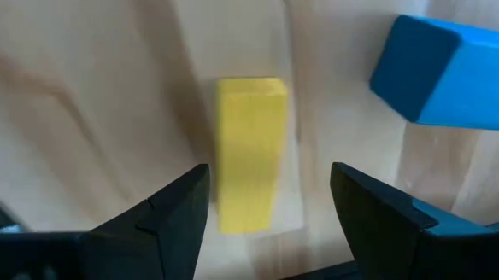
In the wrist camera view, aligning the jaws with the blue block near (443, 78) takes a move of 5.0 cm to the right and 4.1 cm up.
To be in line with the yellow block near (252, 97), the fingertips should slide 0.8 cm to the left.
In the wrist camera image, the vertical offset of the yellow block near (252, 97) from the gripper's pointing line is 3.2 cm up.
